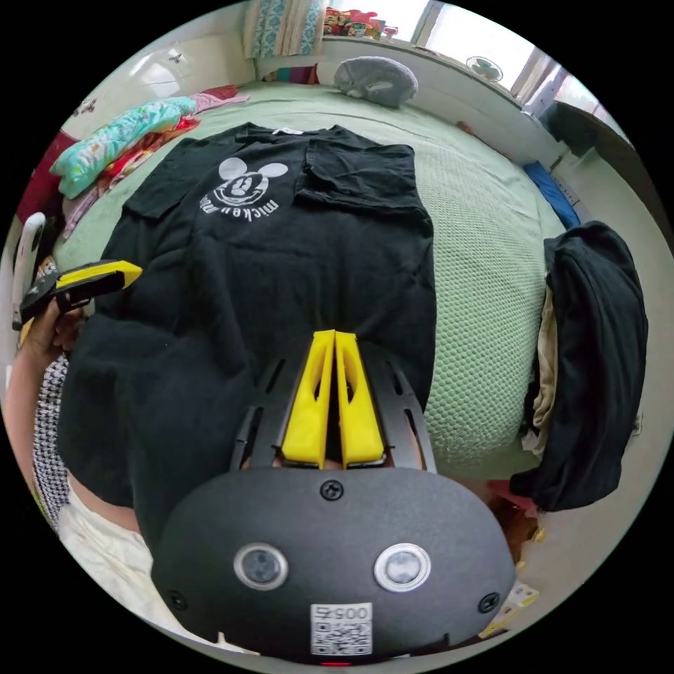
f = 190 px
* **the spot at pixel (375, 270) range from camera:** 19.3 centimeters
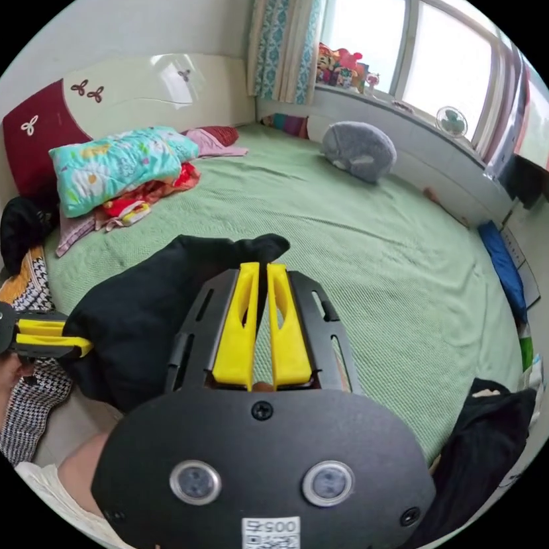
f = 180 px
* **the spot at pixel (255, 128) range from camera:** 121.9 centimeters
